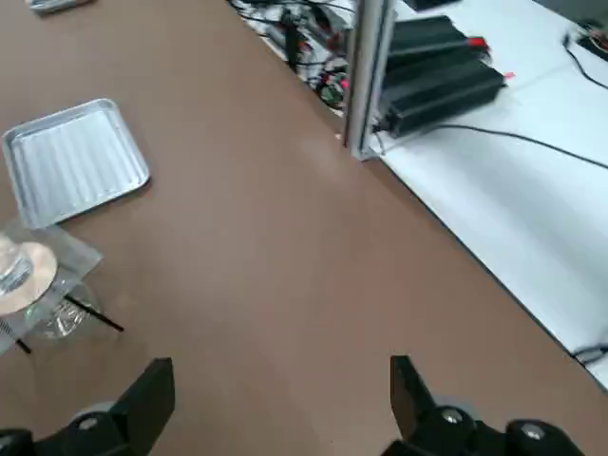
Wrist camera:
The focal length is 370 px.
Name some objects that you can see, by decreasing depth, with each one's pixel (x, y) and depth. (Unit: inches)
- black power supply: [412, 42]; 29.7 in
- black power supply: [431, 90]; 26.6 in
- silver metal tray: [69, 162]; 24.7 in
- round wooden disc: [43, 258]; 15.7 in

